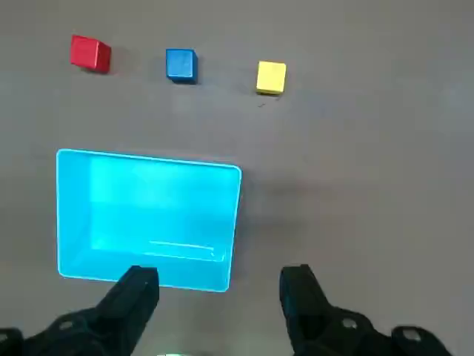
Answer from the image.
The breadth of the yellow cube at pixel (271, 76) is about 4.9 cm.
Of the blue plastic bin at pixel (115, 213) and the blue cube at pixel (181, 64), the blue cube is less tall.
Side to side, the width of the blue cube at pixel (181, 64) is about 5.5 cm.
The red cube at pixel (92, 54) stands 4.9 cm high.
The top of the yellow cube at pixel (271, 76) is 4.9 cm above the work surface.
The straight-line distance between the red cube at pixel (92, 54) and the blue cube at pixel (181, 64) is 15.9 cm.
